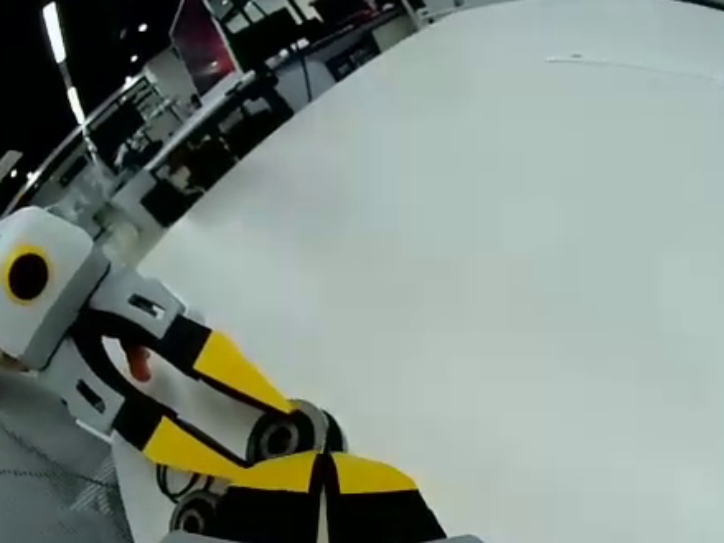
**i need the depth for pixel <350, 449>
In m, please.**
0.137 m.

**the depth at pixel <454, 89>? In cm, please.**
35.4 cm.

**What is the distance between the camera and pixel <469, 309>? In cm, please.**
16.0 cm.

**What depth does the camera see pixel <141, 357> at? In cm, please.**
18.0 cm.

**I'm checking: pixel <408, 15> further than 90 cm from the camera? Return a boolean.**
True

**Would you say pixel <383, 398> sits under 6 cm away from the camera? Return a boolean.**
False

